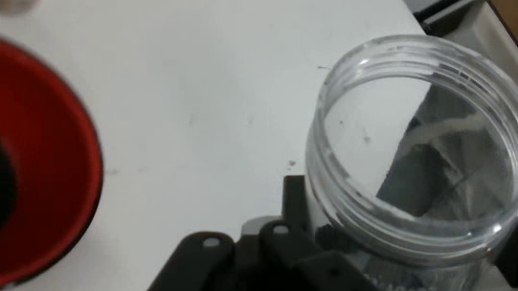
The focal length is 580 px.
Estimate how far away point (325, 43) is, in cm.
68.3
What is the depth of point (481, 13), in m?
1.28
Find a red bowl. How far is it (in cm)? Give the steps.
Pixel: (41, 175)
Edges: (48, 67), (48, 268)
Span in pixels = 268 - 67 = 201 px
Physical span ≈ 12.5 cm
Distance from the camera = focal length × physical span / span in pixels = 580 × 12.5 / 201 = 36.1 cm
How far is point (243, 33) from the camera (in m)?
0.59
